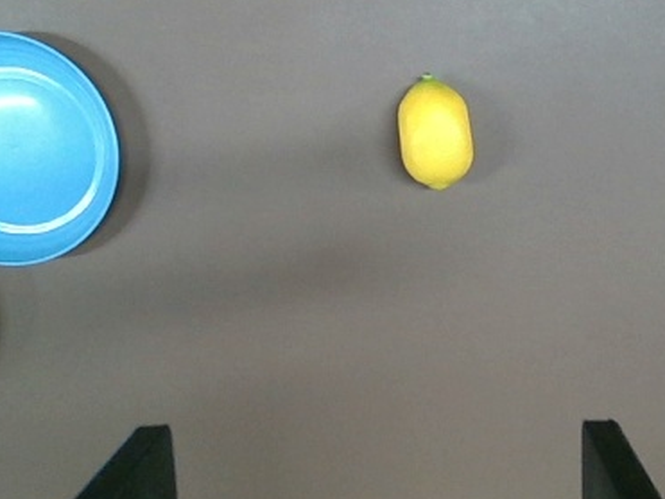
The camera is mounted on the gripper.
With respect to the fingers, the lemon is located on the right.
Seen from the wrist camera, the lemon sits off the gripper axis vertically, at 5.2 centimeters up.
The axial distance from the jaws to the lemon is 38.0 centimeters.
